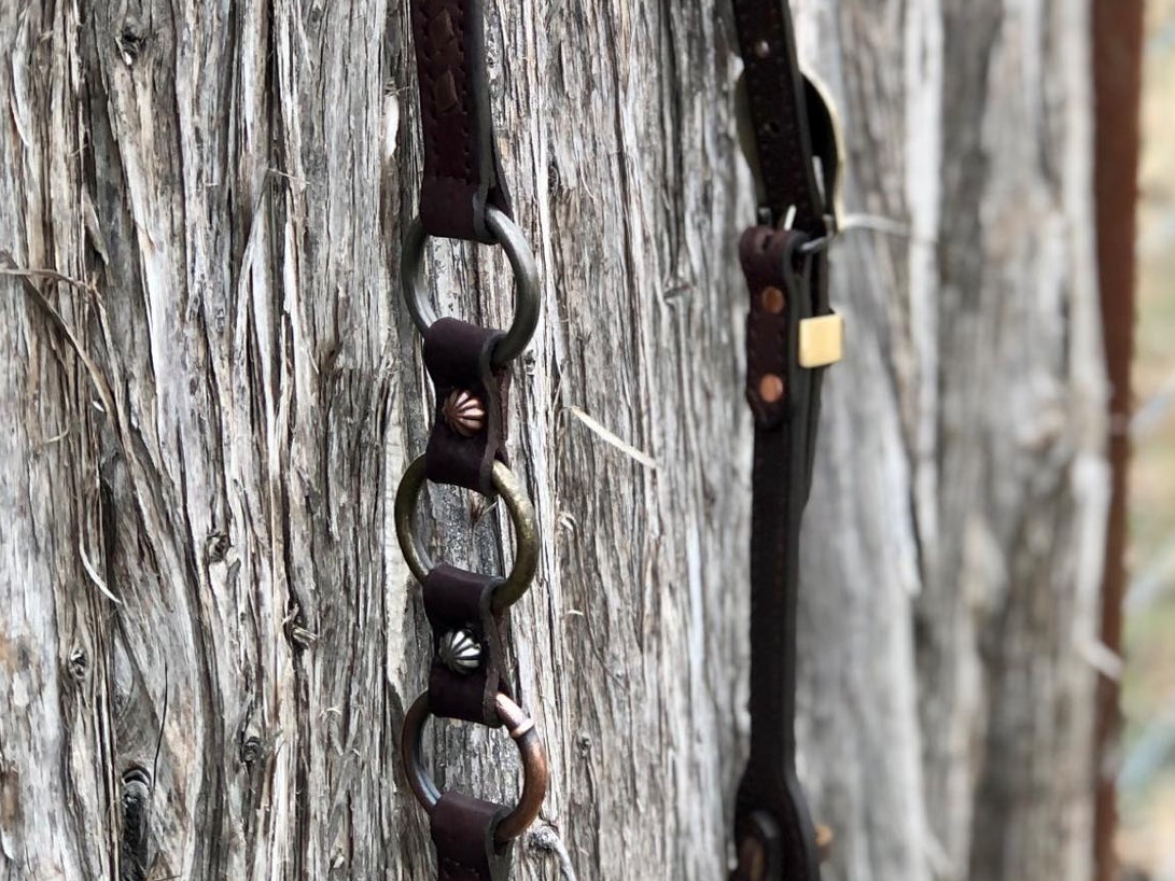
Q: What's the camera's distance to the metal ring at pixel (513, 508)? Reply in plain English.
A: That's 84.4 centimetres.
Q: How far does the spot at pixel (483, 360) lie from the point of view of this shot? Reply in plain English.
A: I'd estimate 84.5 centimetres.
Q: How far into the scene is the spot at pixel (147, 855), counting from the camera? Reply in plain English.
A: The spot at pixel (147, 855) sits about 87.3 centimetres away.
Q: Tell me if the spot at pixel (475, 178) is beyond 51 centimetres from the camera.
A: yes
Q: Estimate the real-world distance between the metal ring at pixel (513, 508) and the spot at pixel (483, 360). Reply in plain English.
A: approx 4.1 centimetres
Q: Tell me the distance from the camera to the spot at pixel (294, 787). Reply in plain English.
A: It's roughly 88.9 centimetres from the lens.
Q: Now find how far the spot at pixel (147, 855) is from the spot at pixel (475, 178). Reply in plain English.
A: 21.1 centimetres or so.
